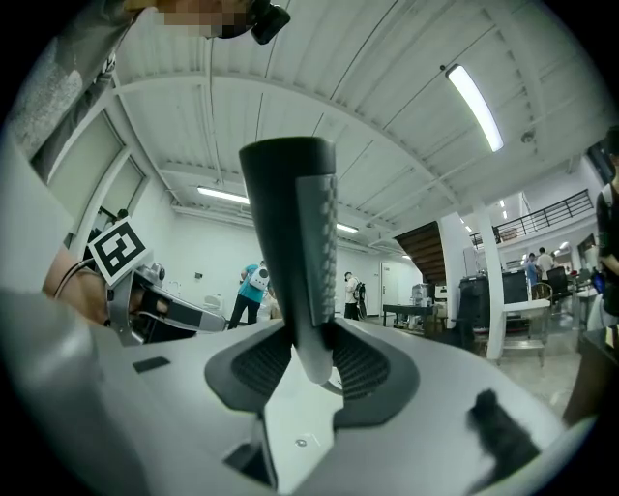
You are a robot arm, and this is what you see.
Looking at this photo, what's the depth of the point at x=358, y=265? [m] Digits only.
5.0
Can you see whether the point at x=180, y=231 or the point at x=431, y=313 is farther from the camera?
point at x=180, y=231
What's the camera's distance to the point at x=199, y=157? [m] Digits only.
1.9
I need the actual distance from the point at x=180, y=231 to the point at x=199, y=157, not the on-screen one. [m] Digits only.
2.3
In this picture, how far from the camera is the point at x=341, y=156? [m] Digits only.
2.0
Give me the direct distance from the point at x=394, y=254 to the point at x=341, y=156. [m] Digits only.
4.5
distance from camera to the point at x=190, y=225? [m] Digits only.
3.3
